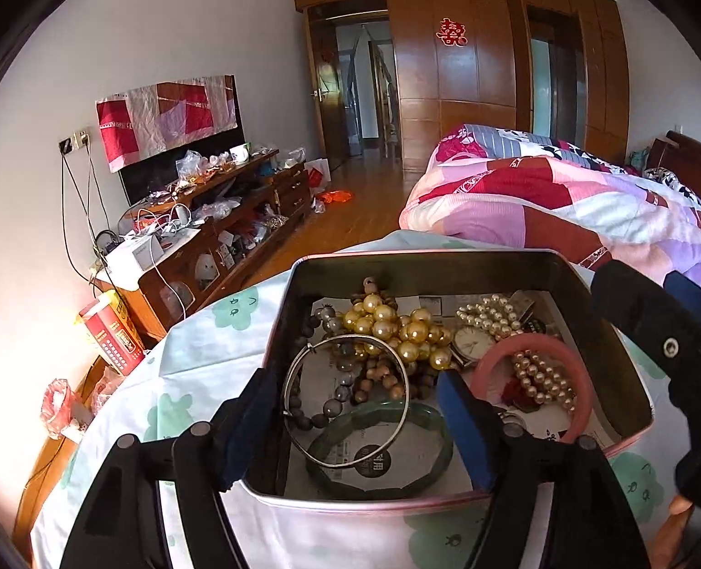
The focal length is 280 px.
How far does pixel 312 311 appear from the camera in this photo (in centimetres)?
20.1

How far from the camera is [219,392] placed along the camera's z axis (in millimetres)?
160

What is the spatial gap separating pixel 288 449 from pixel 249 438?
6.3 centimetres

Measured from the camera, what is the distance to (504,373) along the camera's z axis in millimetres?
146

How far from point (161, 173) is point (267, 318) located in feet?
4.41

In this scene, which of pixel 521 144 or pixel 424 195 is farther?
pixel 521 144

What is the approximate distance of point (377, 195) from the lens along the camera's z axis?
2.28 m

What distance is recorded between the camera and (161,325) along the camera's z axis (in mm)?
884

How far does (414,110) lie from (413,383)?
9.784 ft

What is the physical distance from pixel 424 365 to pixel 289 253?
4.934 feet

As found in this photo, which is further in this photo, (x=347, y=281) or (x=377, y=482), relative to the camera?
(x=347, y=281)

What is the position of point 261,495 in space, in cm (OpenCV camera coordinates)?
(-3.3, 7.5, 7.6)

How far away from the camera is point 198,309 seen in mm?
1051

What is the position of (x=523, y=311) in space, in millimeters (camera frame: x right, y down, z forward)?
(118, 17, 164)

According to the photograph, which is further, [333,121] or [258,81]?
[333,121]

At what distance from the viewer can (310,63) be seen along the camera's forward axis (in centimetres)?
222.8

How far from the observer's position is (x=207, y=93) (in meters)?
1.16

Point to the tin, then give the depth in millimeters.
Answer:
[466, 263], 192 millimeters
